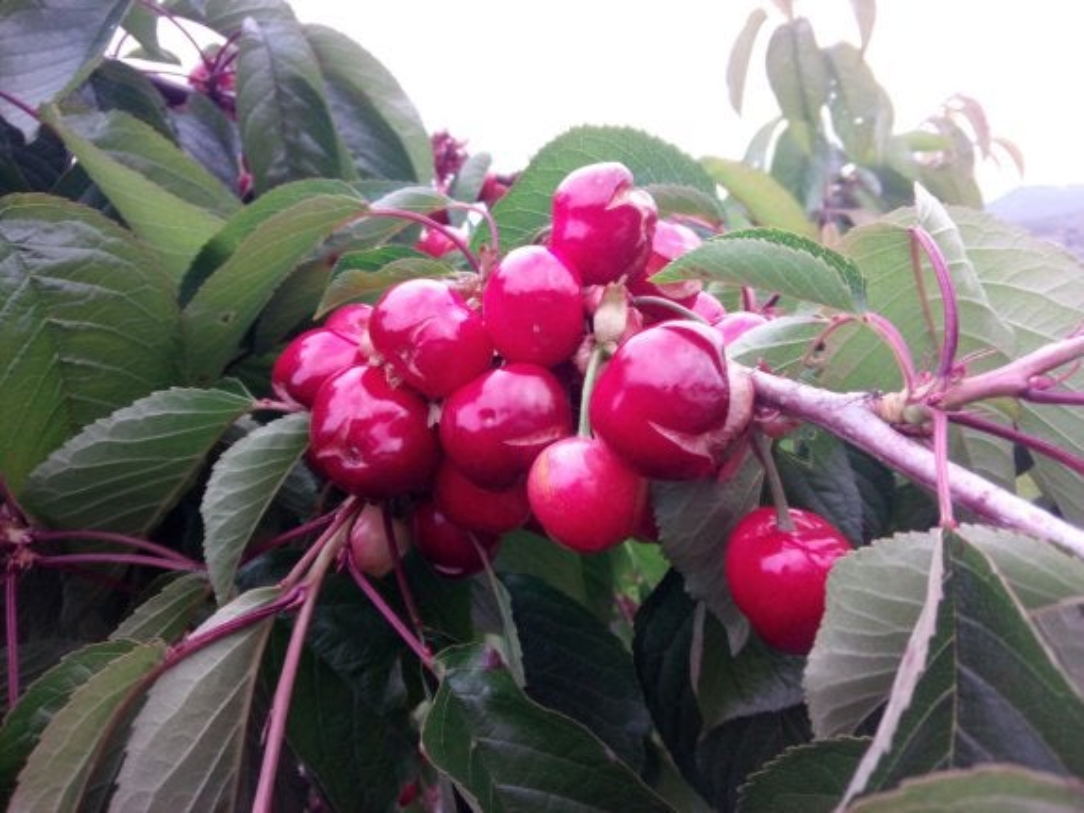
Grasp planning: width of the red cherry seen at (x=666, y=400), in cm? Round it. Digits only. 2
depth of the cherry stem seen at (x=115, y=540)
[cm] Round it. Digits only. 27
Which sits further from the lens, the cluster of cherries seen at (x=525, y=389) or the green leaf seen at (x=581, y=153)? green leaf
Need depth of the red cherry seen at (x=666, y=400) from the camera. [cm] Round it. Digits only. 21
I'd like to know the distance between the cherry stem seen at (x=115, y=540) and the cluster of cherries seen at (x=525, y=389). [cm] Round it. Digits only. 9
how long the cluster of cherries seen at (x=525, y=389) in real life
[cm] Round it. Digits only. 8
